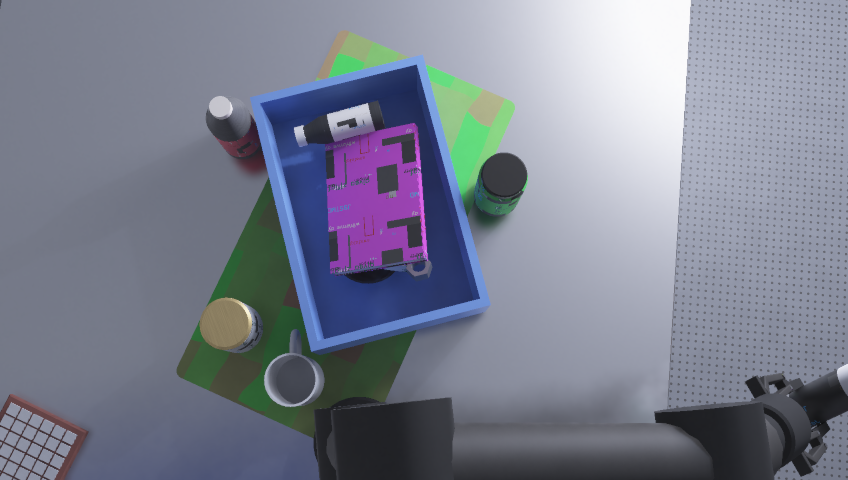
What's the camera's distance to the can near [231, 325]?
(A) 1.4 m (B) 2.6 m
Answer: A
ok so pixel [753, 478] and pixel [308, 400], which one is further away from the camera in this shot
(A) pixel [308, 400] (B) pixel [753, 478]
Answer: A
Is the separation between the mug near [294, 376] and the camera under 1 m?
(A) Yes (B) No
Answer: B
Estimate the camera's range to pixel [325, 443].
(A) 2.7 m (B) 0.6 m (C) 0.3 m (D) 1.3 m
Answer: D
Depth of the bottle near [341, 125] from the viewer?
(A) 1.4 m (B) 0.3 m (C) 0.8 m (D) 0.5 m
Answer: A
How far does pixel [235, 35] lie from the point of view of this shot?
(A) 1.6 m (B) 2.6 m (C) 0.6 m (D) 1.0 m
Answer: A
